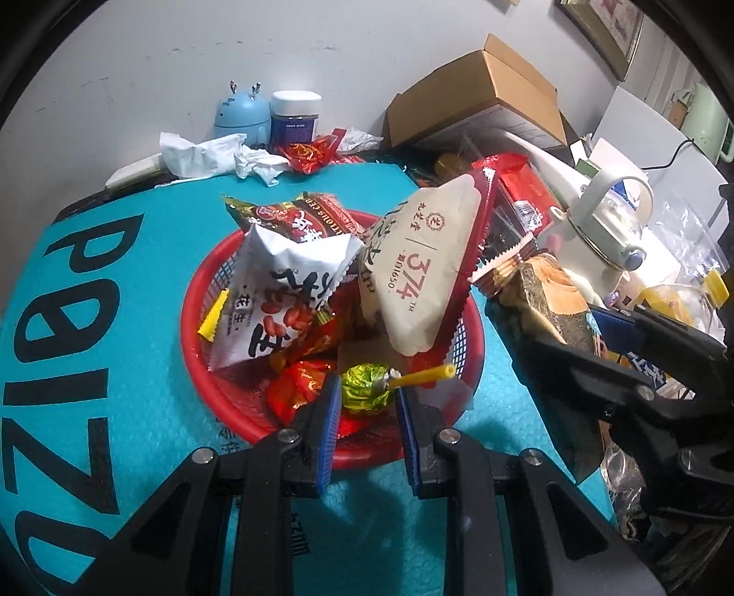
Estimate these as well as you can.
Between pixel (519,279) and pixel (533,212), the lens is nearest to pixel (519,279).
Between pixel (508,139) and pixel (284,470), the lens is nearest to pixel (284,470).
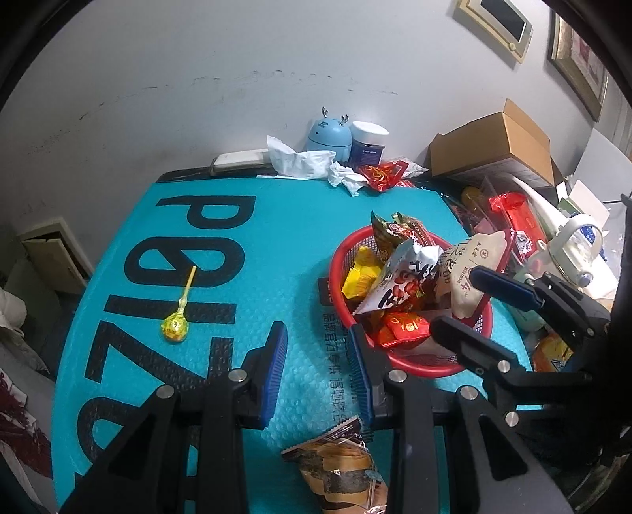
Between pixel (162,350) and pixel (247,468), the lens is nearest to pixel (247,468).
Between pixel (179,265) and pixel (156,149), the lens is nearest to pixel (179,265).
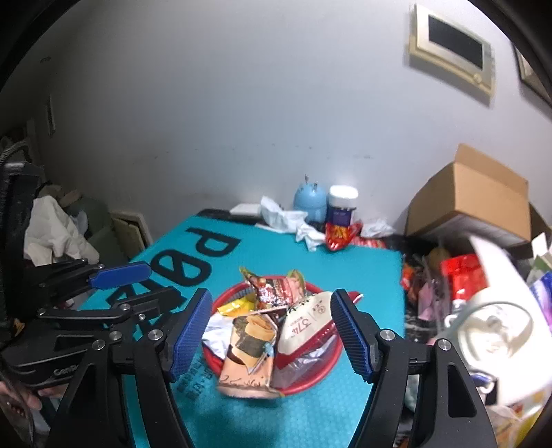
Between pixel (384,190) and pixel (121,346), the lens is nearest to pixel (121,346).
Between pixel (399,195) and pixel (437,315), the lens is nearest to pixel (437,315).
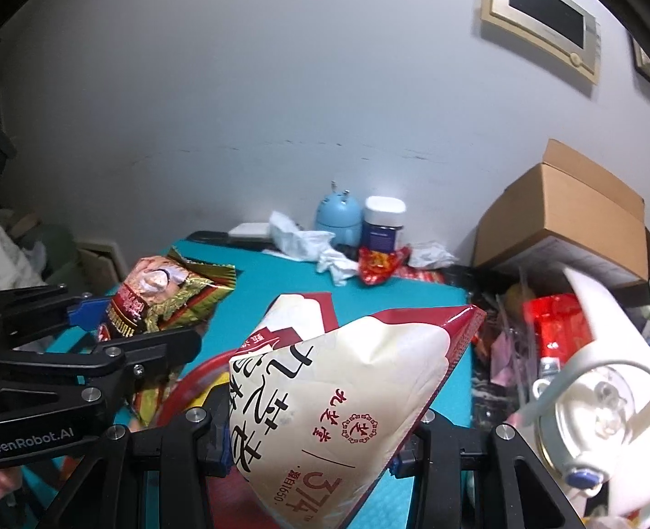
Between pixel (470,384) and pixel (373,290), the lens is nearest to pixel (470,384).
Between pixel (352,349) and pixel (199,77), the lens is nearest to pixel (352,349).
